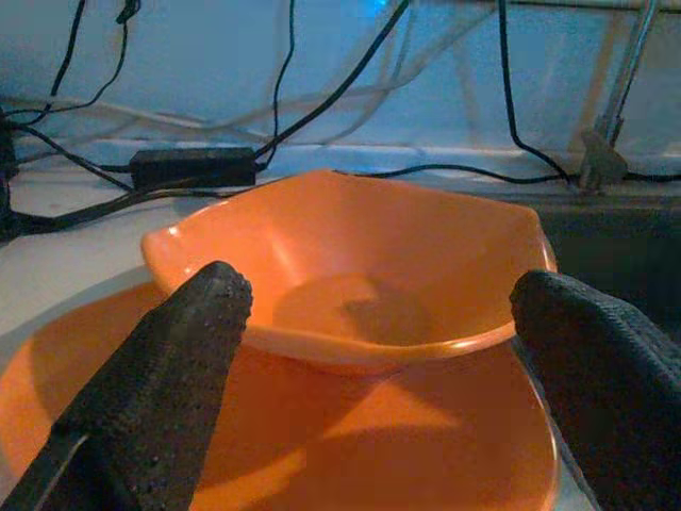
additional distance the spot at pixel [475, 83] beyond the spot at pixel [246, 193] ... 8.6 inches
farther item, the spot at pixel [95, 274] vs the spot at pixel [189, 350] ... the spot at pixel [95, 274]
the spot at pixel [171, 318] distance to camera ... 2.9 inches
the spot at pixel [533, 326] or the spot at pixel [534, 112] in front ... the spot at pixel [533, 326]
